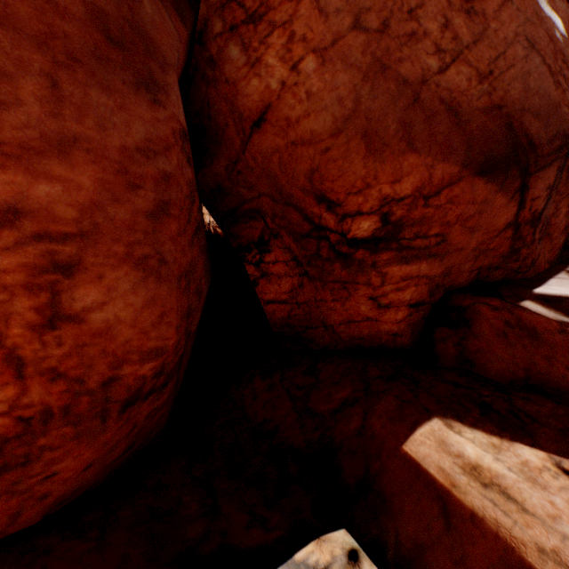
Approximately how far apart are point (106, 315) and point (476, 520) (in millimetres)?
5190

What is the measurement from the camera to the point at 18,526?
299cm

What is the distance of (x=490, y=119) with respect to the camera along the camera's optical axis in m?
5.39

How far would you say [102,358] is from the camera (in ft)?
10.4

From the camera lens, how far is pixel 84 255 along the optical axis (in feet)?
9.20

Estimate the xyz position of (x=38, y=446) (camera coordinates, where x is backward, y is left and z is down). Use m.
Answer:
(-2.92, 2.52, 1.66)

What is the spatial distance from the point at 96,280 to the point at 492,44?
7.69 m

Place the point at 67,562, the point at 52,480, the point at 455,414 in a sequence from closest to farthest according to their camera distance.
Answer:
the point at 67,562, the point at 52,480, the point at 455,414

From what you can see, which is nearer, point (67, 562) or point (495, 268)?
point (67, 562)

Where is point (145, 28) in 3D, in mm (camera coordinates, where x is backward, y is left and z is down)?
(-3107, 1520, -2802)

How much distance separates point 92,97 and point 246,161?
3.62m

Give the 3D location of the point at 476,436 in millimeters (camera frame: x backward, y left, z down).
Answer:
(-4613, -3107, 2458)

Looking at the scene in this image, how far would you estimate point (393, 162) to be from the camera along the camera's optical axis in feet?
17.1

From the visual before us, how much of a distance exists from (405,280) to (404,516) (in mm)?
4067

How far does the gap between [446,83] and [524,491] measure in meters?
6.61

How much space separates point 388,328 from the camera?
680cm

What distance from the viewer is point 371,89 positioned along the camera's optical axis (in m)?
4.96

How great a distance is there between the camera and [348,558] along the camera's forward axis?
3475mm

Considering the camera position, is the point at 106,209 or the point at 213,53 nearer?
the point at 106,209

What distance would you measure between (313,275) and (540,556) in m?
5.39

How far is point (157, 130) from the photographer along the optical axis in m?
3.31

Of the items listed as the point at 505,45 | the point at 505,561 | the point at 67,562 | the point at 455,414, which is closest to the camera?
the point at 67,562

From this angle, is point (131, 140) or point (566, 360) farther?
point (566, 360)
